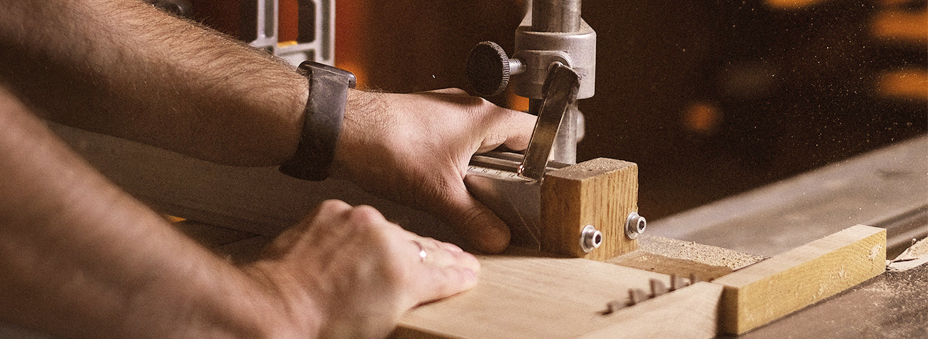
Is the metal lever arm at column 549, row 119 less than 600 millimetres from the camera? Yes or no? No.
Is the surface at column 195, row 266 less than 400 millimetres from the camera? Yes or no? No.
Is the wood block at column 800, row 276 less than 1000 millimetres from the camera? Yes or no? Yes.
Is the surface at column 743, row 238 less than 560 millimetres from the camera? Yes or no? No.
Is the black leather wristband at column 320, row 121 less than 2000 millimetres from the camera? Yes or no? Yes.
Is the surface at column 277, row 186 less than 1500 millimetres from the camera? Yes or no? Yes.
